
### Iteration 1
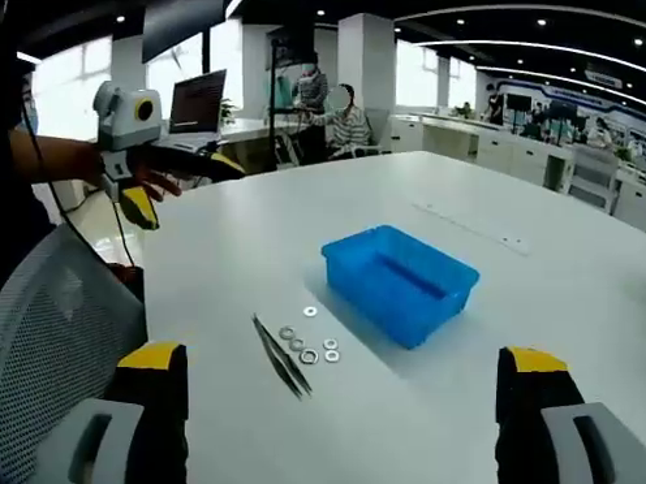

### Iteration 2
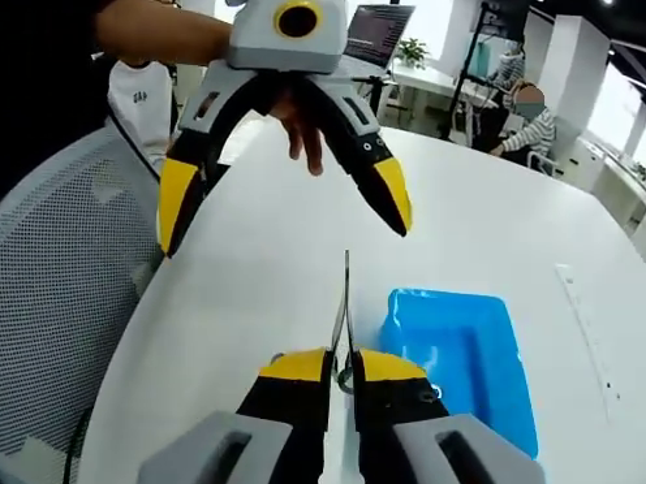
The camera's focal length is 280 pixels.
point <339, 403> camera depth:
199 mm
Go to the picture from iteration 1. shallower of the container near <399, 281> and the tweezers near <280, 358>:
the tweezers
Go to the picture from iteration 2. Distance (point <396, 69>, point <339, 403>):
2476 mm
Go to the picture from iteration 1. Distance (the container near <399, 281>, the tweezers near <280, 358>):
191 mm
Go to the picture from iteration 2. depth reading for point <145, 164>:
270 mm
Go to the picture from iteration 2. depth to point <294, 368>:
91 mm
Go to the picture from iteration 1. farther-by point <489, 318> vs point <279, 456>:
121 mm
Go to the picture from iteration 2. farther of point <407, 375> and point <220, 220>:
point <220, 220>
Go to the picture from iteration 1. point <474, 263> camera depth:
396 mm
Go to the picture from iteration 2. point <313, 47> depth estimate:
143 mm
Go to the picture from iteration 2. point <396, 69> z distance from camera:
1973 mm
